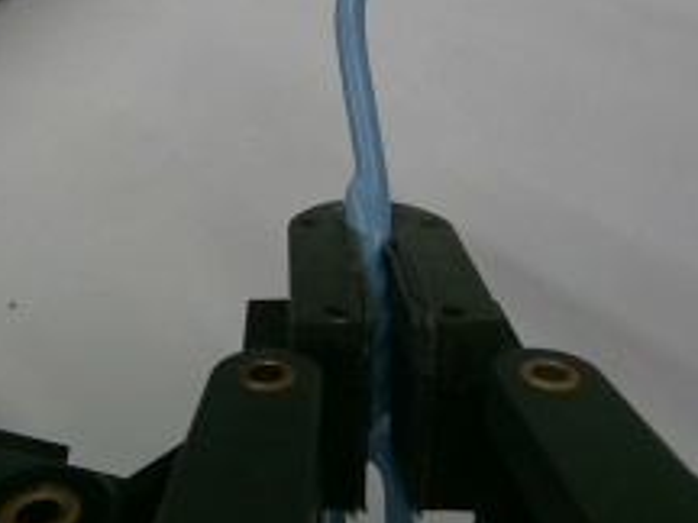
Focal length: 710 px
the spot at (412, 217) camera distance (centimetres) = 10.4
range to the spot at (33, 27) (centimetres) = 26.0
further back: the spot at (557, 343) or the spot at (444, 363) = spot at (557, 343)
